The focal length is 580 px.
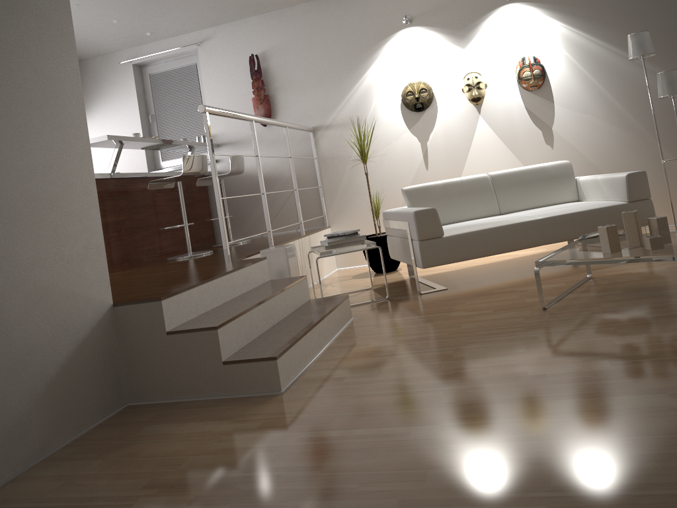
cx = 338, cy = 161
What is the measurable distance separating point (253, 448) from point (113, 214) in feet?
10.6

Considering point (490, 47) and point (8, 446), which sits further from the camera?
point (490, 47)

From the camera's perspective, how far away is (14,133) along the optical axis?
2246mm

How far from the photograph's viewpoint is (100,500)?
5.60 feet

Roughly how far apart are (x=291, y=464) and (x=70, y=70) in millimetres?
1911

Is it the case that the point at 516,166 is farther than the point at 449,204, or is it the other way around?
the point at 516,166

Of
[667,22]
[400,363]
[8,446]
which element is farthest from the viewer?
[667,22]

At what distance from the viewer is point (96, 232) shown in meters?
2.60

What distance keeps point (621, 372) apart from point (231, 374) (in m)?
1.52

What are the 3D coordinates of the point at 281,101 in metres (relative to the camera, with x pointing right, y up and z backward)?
(-0.61, 0.63, -6.15)

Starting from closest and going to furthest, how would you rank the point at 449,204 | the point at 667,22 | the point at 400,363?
the point at 400,363 < the point at 449,204 < the point at 667,22

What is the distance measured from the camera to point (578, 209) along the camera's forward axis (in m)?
4.10

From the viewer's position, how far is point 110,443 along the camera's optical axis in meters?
2.15

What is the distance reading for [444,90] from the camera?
569cm

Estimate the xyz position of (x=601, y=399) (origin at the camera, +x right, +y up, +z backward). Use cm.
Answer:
(83, -75, -183)

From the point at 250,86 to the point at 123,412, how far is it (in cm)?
420

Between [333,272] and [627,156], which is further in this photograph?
[333,272]

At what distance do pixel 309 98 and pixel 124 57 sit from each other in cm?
231

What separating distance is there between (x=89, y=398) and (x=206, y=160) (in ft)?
9.44

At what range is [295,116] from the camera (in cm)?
611

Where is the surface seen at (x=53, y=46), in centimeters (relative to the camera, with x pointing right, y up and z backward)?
(-125, 50, -254)

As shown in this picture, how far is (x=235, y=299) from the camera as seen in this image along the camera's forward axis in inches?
124

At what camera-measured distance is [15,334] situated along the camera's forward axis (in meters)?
2.09
